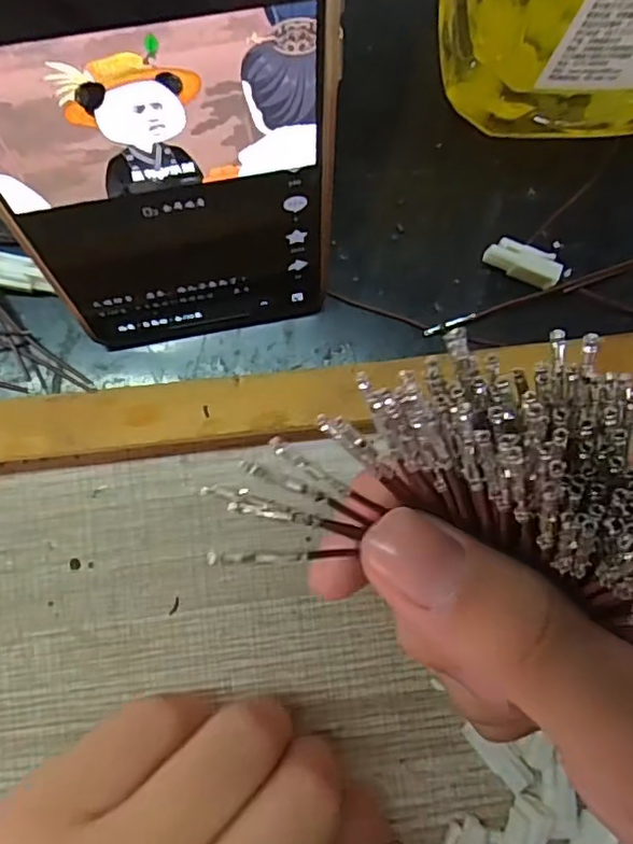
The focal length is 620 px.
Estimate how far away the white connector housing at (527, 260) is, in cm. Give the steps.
Opposite edges: (487, 248), (561, 278)
Real size ≈ 2.8 cm
Size in pixels = √((561 − 487)² + (278 − 248)²) = 80 px
Depth = focal length × real size / size in pixels = 620 × 2.8 / 80 = 21.7 cm
